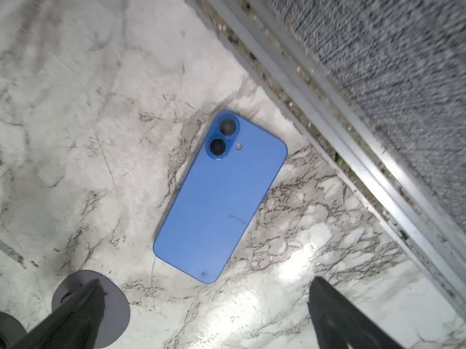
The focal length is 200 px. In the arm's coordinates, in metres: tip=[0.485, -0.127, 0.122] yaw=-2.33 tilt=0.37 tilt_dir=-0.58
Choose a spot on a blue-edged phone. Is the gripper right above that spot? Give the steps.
Blue-edged phone: pixel (240, 157)
Spot straight below the gripper: (208, 221)
Offset right in the image ≈ 0.029 m
Offset up in the image ≈ 0.057 m
Image right, in the arm's axes = (cos(yaw), sin(yaw)) = (cos(-2.33), sin(-2.33)) = (-0.688, -0.725)
Image up, in the arm's axes = (-sin(yaw), cos(yaw)) = (0.725, -0.688)
Move = offset right × image right + offset up × image up = 0.029 × (-0.688, -0.725) + 0.057 × (0.725, -0.688) = (0.021, -0.060) m
Target = tip + move = (0.485, -0.127) + (0.021, -0.060) = (0.506, -0.187) m
Length of the move = √(0.021² + (-0.060)²) = 0.064 m
Lined up (within 0.02 m)? 0.064 ≥ 0.02, so no
